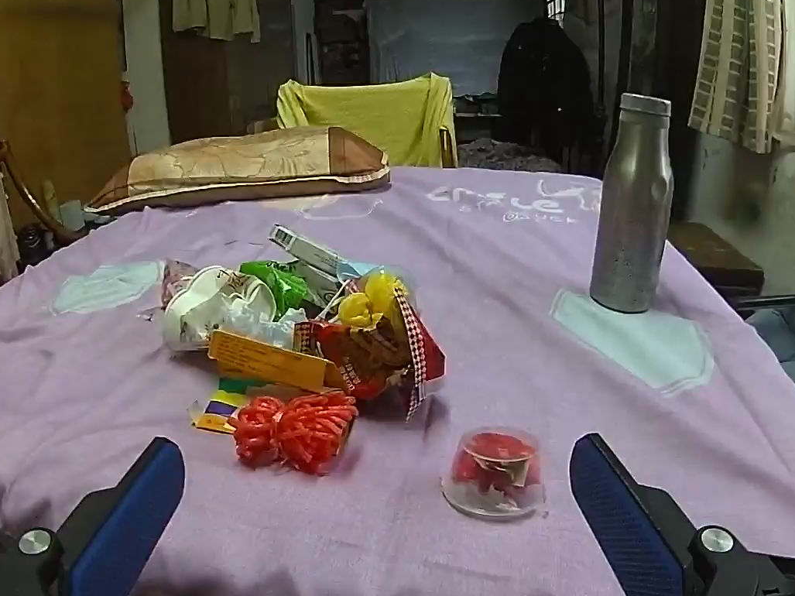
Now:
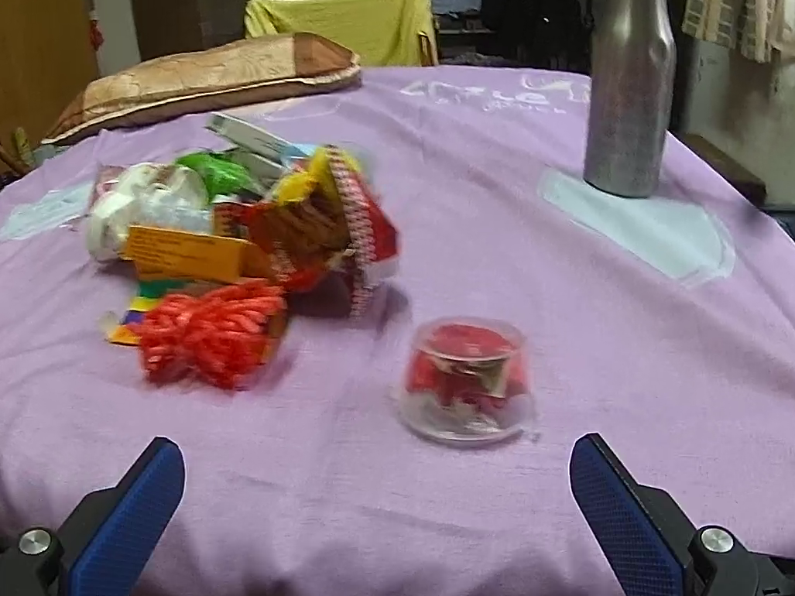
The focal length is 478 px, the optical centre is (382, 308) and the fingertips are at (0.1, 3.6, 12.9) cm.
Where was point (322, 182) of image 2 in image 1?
[388, 315]
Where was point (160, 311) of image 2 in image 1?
[255, 410]
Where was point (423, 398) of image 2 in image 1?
[466, 486]
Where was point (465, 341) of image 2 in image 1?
[498, 446]
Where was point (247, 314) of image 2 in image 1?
[331, 419]
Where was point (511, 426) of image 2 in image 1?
[527, 506]
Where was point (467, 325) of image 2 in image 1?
[498, 433]
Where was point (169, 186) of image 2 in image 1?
[245, 297]
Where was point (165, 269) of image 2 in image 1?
[247, 372]
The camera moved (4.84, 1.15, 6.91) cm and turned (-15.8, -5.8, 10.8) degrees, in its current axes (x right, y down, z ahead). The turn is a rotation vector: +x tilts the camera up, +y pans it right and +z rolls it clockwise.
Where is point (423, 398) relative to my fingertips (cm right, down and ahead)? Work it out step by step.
Match in image 1: (466, 486)
Lens distortion: too large to triangulate
Depth ≈ 16.6 cm
Right of the camera = (x - centre x) · depth / focal length = (423 - 382) · 16.6 / 478 = 1.4 cm
Down from the camera = (y - centre y) · depth / focal length = (398 - 308) · 16.6 / 478 = 3.1 cm
Offset = (right, down, depth) - fingertips = (1.4, 3.1, 16.6) - (0.1, 3.6, 12.9) = (1.3, -0.5, 3.7) cm
Between the fingers? no
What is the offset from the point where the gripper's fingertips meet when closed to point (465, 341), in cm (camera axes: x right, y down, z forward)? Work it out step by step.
Match in image 1: (498, 446)
Lens distortion: too large to triangulate
Depth ≈ 17.0 cm
Right of the camera = (x - centre x) · depth / focal length = (465 - 382) · 17.0 / 478 = 3.0 cm
Down from the camera = (y - centre y) · depth / focal length = (341 - 308) · 17.0 / 478 = 1.2 cm
Offset = (right, down, depth) - fingertips = (3.0, 1.2, 17.0) - (0.1, 3.6, 12.9) = (2.9, -2.4, 4.1) cm
Between the fingers? no
